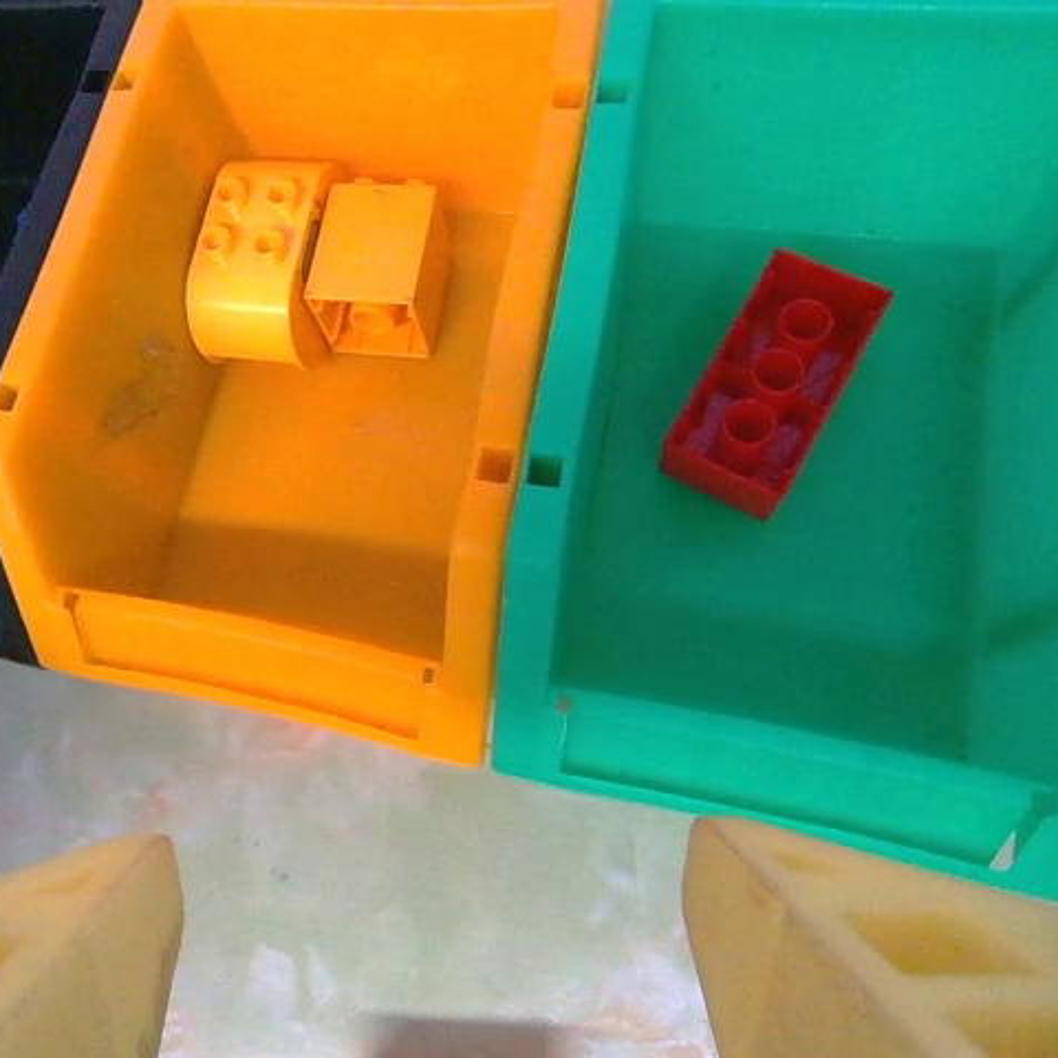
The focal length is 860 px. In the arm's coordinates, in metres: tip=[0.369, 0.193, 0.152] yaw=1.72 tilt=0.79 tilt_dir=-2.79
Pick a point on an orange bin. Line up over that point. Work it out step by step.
Orange bin: at (272, 538)
Spot straight below the gripper: (540, 844)
Gap right in the picture ~ -0.072 m
Gap up in the picture ~ 0.087 m
Picture right, in the arm's axes = (cos(yaw), sin(yaw)) = (cos(1.72), sin(1.72)) = (-0.149, 0.989)
Picture up, in the arm's axes = (-sin(yaw), cos(yaw)) = (-0.989, -0.149)
Move = gap right * picture right + gap up * picture up = -0.072 * (-0.149, 0.989) + 0.087 * (-0.989, -0.149) = (-0.075, -0.084) m
New position = tip + move = (0.369, 0.193) + (-0.075, -0.084) = (0.294, 0.109) m
Length of the move = sqrt((-0.075)**2 + (-0.084)**2) = 0.113 m
Lined up before the move (within 0.02 m)? 0.113 >= 0.02, so no
